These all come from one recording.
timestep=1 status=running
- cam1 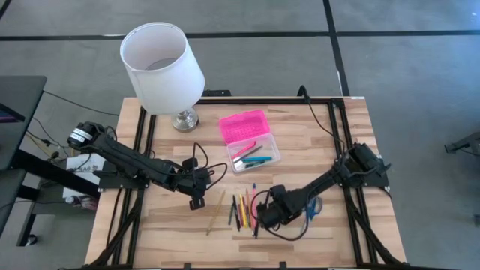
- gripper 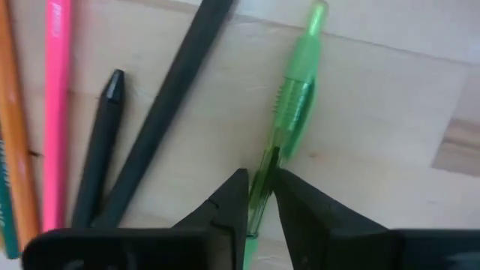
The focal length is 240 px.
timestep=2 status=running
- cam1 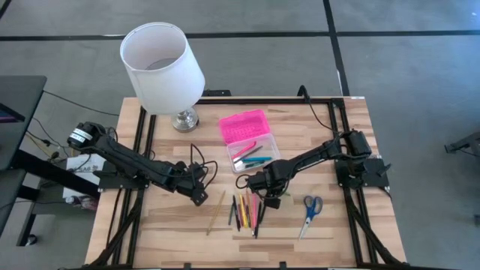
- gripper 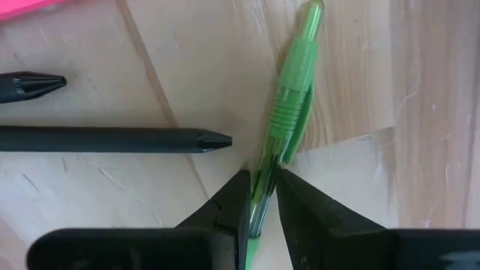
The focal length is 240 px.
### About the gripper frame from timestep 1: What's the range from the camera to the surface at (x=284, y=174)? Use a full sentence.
The surface at (x=284, y=174) sits 98 mm from the camera.

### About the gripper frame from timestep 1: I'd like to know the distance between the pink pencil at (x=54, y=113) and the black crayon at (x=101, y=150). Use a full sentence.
As the crow flies, the pink pencil at (x=54, y=113) to the black crayon at (x=101, y=150) is 24 mm.

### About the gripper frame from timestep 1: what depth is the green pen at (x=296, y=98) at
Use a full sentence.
Seen from the camera, the green pen at (x=296, y=98) lies at a depth of 94 mm.

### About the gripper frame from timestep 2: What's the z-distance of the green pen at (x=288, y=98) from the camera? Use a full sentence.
The estimated depth of the green pen at (x=288, y=98) from the camera is 88 mm.

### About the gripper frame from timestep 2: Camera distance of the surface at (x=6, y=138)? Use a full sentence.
Relative to the camera, the surface at (x=6, y=138) sits at a depth of 87 mm.

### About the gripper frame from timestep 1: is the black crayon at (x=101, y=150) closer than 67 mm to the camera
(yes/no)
No

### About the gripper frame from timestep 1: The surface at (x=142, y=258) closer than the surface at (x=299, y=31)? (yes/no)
Yes

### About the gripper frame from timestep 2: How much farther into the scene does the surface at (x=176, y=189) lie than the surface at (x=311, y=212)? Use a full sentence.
Behind the surface at (x=311, y=212), at a greater camera distance, sits the surface at (x=176, y=189), by 39 mm.

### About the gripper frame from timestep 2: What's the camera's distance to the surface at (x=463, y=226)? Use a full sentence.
From the lens, the surface at (x=463, y=226) is about 128 mm away.

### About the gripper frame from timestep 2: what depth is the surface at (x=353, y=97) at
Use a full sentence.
From where the picture was taken, the surface at (x=353, y=97) is about 95 mm away.

